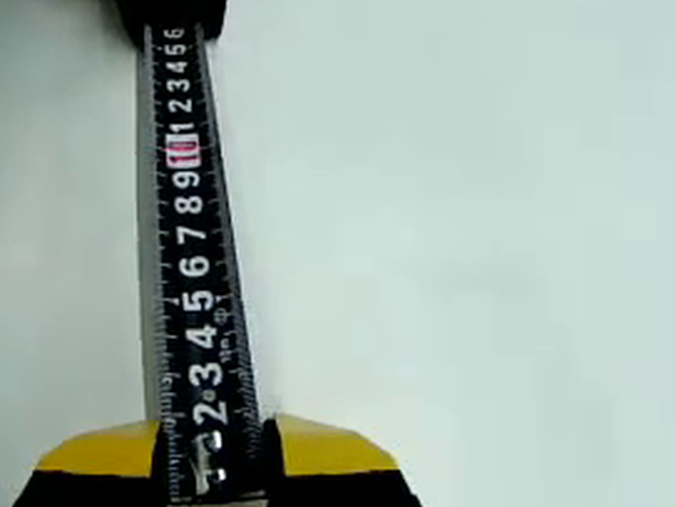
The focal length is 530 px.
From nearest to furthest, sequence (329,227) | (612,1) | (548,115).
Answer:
1. (329,227)
2. (548,115)
3. (612,1)

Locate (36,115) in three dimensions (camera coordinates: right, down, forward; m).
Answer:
(-0.109, -0.049, 0.165)

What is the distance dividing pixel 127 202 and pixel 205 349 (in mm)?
58

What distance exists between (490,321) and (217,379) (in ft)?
0.275

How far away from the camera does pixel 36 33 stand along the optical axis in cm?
18.4

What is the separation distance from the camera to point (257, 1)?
213mm

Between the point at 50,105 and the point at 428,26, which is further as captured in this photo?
the point at 428,26

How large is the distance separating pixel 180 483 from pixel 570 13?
0.284 meters

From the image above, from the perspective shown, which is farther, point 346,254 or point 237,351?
point 346,254

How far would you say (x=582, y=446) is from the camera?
14.5 centimetres

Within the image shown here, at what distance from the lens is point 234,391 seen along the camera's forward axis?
0.127 meters

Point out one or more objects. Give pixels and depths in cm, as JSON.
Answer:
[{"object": "blade", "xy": [187, 239], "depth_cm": 14.2}]

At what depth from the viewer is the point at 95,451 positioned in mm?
84

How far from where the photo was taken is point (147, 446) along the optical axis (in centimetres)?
9.0

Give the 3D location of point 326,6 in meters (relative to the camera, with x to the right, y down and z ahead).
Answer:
(-0.001, -0.109, 0.218)

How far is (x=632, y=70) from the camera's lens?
23.9cm

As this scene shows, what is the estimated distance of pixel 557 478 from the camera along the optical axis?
13.9 centimetres

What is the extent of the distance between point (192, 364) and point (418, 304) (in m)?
0.068
